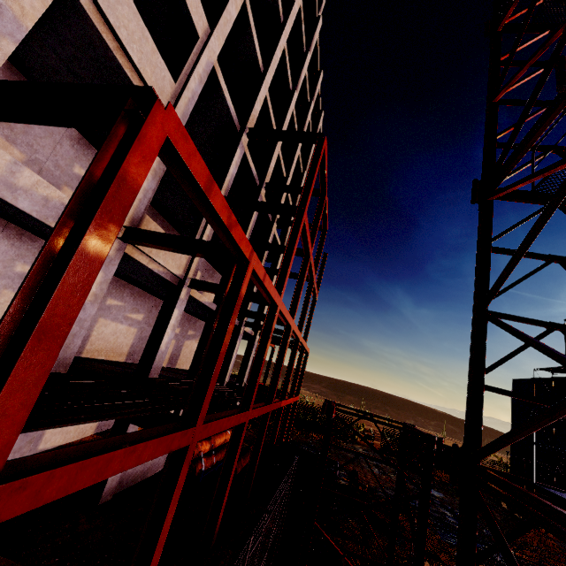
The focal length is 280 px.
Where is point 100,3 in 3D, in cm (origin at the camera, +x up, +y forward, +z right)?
(614, 622, -402)

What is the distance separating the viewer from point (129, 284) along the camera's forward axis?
14008mm

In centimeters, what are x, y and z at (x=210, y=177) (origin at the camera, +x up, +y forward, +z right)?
(164, 439, -113)

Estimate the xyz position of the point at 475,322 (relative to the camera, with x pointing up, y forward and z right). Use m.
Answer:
(-0.67, 4.84, 3.29)

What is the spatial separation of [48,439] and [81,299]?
43.0ft

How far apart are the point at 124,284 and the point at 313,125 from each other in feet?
80.9

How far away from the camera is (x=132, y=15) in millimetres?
6996

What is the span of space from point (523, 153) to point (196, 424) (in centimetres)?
758

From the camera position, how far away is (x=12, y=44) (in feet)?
15.9

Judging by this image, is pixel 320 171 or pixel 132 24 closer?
pixel 132 24

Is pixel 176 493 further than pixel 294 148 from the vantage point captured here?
No

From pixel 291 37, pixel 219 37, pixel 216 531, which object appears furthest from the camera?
pixel 291 37

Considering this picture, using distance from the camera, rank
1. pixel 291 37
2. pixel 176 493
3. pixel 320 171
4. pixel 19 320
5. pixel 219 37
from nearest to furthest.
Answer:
pixel 19 320 → pixel 176 493 → pixel 219 37 → pixel 320 171 → pixel 291 37

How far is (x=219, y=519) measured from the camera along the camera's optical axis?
859cm

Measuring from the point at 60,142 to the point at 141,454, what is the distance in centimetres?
1077

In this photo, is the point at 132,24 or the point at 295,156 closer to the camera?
the point at 132,24

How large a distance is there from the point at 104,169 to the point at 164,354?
910 centimetres

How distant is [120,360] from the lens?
14.4 metres

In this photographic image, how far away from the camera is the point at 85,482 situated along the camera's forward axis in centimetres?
318

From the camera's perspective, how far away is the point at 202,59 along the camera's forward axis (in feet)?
31.4

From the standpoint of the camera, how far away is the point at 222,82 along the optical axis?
1152cm

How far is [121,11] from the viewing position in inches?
265

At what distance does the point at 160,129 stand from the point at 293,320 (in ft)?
38.2
